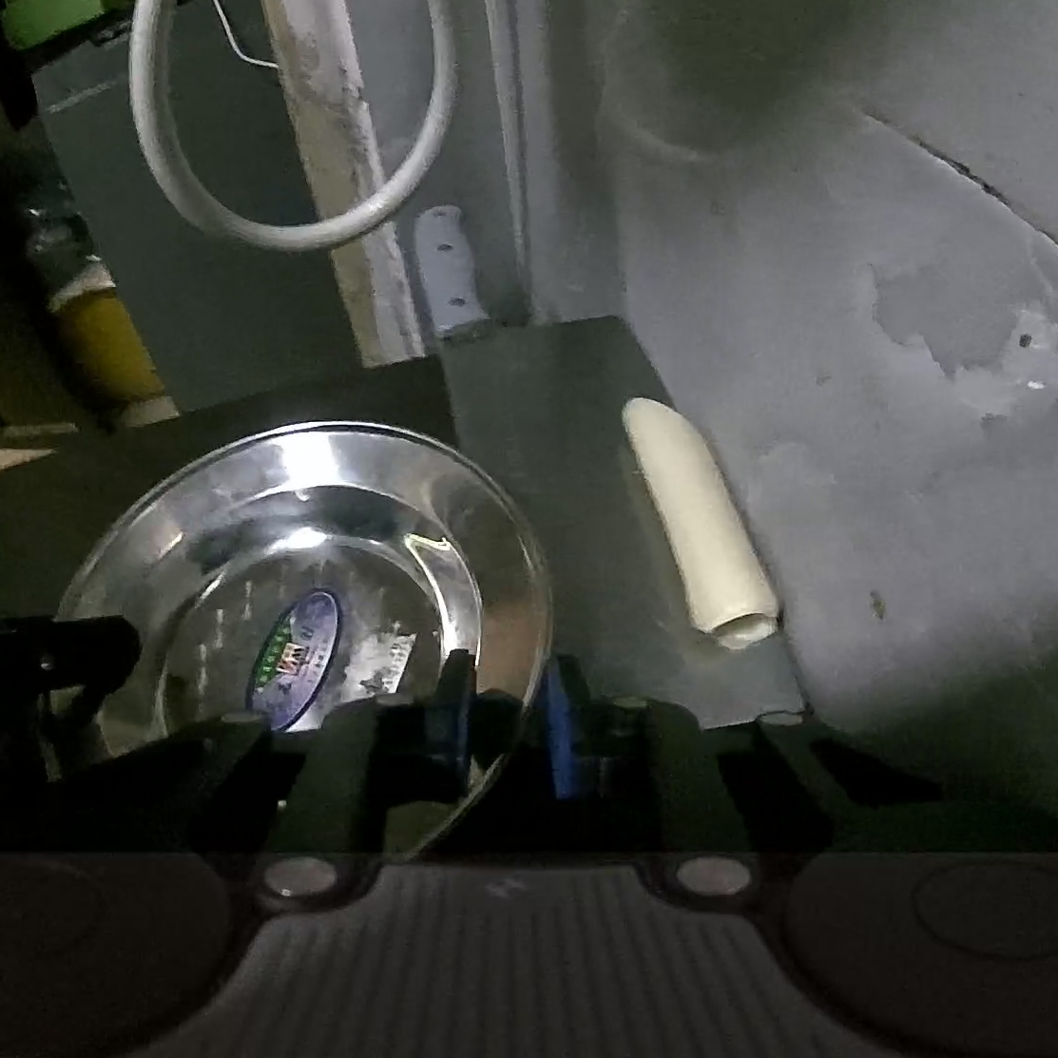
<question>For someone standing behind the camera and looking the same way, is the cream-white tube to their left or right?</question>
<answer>Right.</answer>
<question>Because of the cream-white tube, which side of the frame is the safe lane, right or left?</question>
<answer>Left.</answer>
